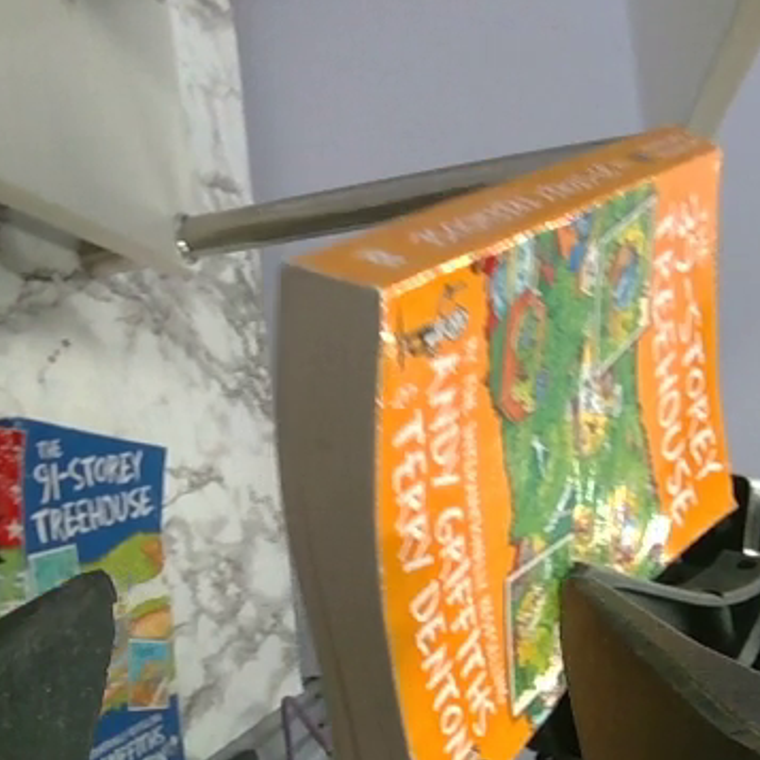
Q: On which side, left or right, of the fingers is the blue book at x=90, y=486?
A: left
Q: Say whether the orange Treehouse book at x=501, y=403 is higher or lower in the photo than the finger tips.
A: higher
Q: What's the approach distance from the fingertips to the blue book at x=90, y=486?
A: 19.9 centimetres
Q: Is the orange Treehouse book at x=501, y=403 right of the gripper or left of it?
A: right
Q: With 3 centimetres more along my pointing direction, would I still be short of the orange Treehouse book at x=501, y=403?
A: yes
